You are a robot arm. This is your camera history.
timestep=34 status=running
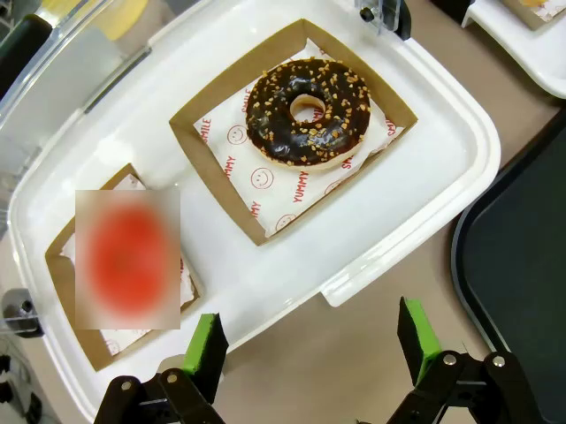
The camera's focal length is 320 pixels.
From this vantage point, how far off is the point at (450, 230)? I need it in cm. 22.1 cm
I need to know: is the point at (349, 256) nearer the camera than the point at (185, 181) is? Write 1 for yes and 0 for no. 1
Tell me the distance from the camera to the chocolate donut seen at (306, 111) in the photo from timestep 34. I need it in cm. 24.1 cm
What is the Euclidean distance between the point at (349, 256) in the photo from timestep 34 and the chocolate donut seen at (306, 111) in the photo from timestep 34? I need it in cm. 11.6 cm
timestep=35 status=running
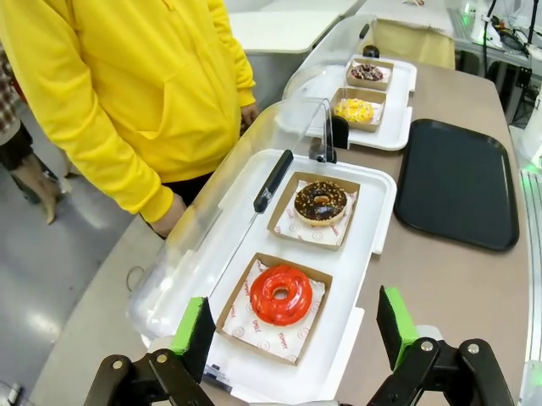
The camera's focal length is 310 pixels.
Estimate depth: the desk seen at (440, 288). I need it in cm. 42.9 cm
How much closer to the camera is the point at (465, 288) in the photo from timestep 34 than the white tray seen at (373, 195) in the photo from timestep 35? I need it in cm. 35.3 cm
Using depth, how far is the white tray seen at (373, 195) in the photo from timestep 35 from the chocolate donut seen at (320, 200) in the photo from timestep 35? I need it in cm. 10.8 cm
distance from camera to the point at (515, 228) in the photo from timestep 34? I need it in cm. 20.9 cm
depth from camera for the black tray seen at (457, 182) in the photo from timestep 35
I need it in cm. 55.9 cm
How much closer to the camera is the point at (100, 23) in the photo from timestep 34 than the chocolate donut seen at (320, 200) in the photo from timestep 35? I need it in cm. 31.8 cm
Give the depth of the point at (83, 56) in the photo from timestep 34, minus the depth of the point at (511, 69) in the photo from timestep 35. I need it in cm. -110.1 cm
